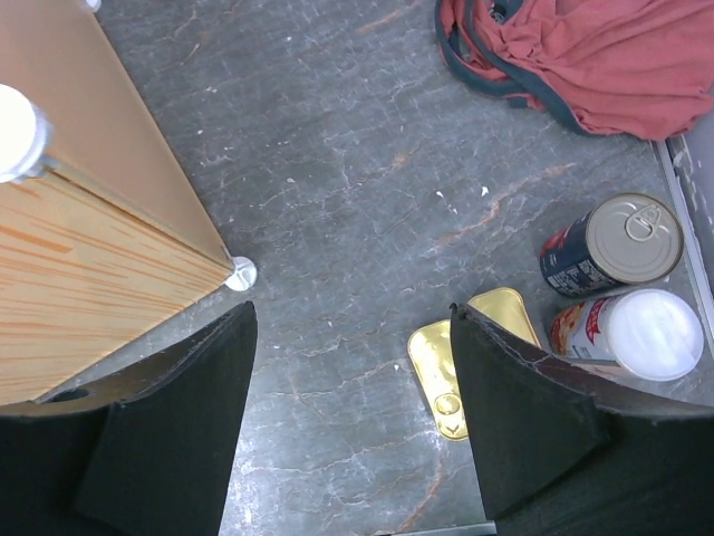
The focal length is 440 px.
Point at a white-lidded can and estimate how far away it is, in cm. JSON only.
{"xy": [643, 334], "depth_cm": 31.0}
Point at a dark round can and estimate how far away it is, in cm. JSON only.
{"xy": [628, 242], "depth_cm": 33.9}
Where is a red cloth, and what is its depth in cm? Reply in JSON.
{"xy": [630, 61], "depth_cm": 43.0}
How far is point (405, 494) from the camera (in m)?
0.412
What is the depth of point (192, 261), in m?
0.357
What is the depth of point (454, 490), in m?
0.410
